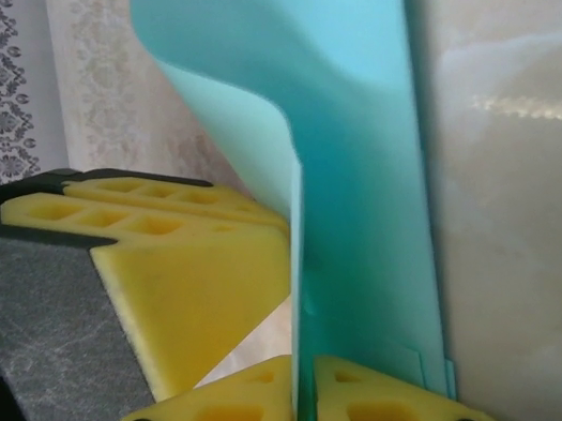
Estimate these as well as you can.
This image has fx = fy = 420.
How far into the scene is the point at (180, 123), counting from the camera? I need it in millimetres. 170mm
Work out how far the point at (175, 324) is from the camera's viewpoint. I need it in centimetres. 7.4cm
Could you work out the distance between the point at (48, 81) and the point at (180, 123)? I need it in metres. 0.477m
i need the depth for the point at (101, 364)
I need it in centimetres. 7.6cm
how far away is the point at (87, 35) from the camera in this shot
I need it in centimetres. 31.3cm
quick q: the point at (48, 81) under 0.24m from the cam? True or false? False
